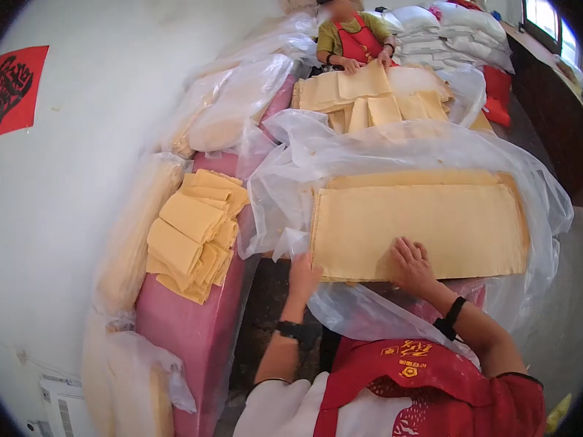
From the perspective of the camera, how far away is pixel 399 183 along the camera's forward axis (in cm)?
62.2

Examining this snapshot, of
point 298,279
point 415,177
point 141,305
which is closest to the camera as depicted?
point 298,279

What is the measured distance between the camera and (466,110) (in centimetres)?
71.2

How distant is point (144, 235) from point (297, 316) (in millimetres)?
698

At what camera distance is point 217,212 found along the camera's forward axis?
659 millimetres

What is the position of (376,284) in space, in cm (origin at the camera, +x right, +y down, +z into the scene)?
(25.5, 19.8, 61.5)

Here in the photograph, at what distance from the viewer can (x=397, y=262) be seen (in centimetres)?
51.9

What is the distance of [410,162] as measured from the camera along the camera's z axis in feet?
2.057

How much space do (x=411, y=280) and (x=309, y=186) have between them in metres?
0.446

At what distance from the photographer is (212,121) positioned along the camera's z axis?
3.032 feet

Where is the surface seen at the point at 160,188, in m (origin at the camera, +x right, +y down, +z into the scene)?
(-0.561, -0.130, 0.834)

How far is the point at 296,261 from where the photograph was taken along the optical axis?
0.563 m

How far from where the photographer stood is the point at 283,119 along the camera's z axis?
2.090 feet

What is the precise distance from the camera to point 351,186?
684mm

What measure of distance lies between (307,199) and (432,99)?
2.435 feet

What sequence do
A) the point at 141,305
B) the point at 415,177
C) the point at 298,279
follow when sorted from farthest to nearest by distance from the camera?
the point at 141,305 → the point at 415,177 → the point at 298,279

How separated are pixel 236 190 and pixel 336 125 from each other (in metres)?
0.519

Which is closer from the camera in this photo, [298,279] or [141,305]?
[298,279]

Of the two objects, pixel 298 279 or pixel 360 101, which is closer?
pixel 298 279

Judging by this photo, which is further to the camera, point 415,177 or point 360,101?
point 360,101

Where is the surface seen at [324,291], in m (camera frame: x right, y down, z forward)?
(0.096, 0.209, 0.609)

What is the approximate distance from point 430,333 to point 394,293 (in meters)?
0.197

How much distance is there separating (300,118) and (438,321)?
0.763 metres
